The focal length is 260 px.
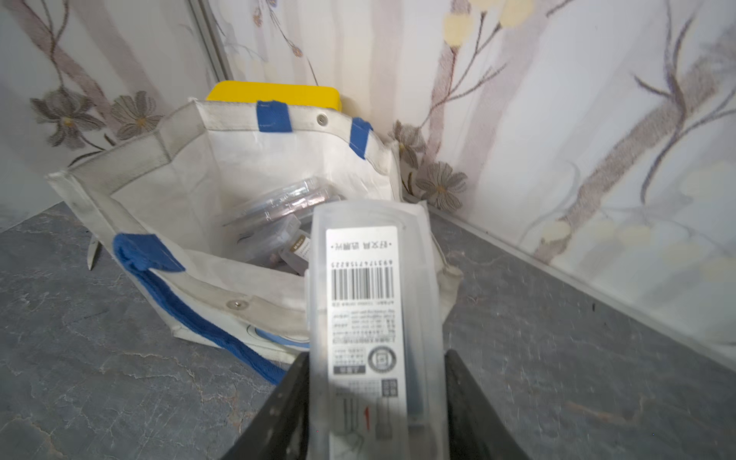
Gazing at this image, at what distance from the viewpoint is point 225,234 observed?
345 millimetres

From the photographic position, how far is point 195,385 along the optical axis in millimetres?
318

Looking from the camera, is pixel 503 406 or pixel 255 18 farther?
pixel 255 18

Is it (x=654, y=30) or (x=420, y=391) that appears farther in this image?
(x=654, y=30)

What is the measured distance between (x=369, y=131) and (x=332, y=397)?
25.8 centimetres

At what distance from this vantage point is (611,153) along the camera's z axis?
329 millimetres

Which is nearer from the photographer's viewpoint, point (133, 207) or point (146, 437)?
point (133, 207)

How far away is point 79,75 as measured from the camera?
0.442m

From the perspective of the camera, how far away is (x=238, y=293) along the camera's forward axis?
7.69 inches

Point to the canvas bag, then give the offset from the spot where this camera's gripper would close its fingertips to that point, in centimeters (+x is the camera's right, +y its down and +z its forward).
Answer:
[174, 188], offset (-20.2, -8.4, 16.8)

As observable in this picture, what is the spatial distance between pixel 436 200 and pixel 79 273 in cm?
60.1

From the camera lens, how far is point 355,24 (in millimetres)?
414

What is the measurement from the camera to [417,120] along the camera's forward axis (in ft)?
1.474

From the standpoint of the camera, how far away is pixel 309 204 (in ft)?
1.209

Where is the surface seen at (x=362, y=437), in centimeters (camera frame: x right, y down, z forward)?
(-0.3, 5.2, 6.8)

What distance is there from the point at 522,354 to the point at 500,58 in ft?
1.224

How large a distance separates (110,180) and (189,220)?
8.5 cm

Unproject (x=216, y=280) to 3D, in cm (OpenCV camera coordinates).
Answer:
(-12.1, 4.1, 20.1)

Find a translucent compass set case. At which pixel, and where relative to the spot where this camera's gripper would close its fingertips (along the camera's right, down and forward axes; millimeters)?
(371,287), offset (-1, -33, -20)
